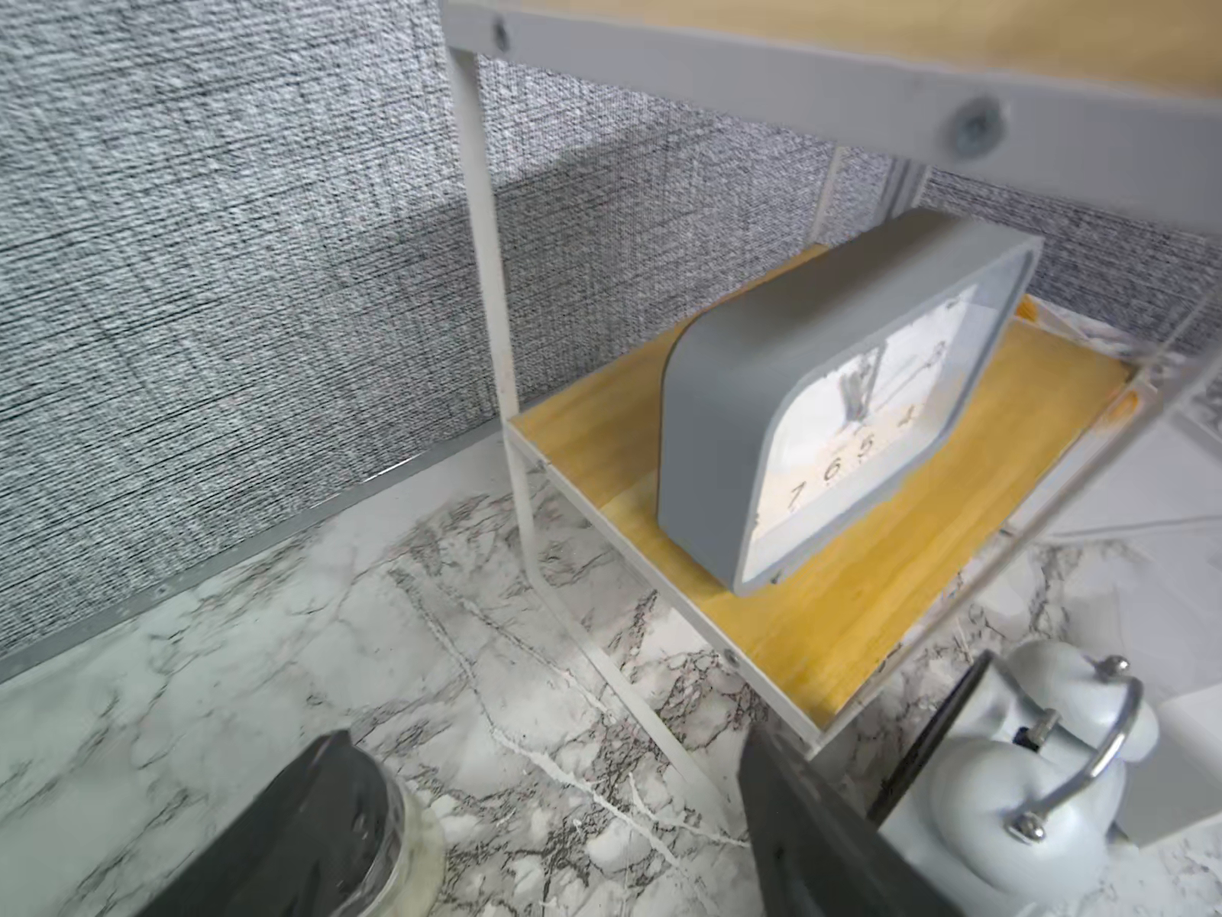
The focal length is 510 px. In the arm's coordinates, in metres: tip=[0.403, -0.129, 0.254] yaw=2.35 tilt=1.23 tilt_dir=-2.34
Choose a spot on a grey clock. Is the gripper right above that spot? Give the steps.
Grey clock: pixel (824, 374)
Spot straight below the gripper: (569, 908)
Offset right in the picture ≈ 0.084 m
Offset up in the picture ≈ 0.092 m
Picture right, in the arm's axes = (cos(yaw), sin(yaw)) = (cos(2.35), sin(2.35)) = (-0.703, 0.711)
Picture up, in the arm's axes = (-sin(yaw), cos(yaw)) = (-0.711, -0.703)
Move = offset right · picture right + offset up · picture up = 0.084 · (-0.703, 0.711) + 0.092 · (-0.711, -0.703) = (-0.124, -0.005) m
Goal = tip + move = (0.403, -0.129) + (-0.124, -0.005) = (0.279, -0.134) m
Distance to move = √((-0.124)² + (-0.005)²) = 0.124 m
Lined up (within 0.02 m)? 0.124 ≥ 0.02, so no
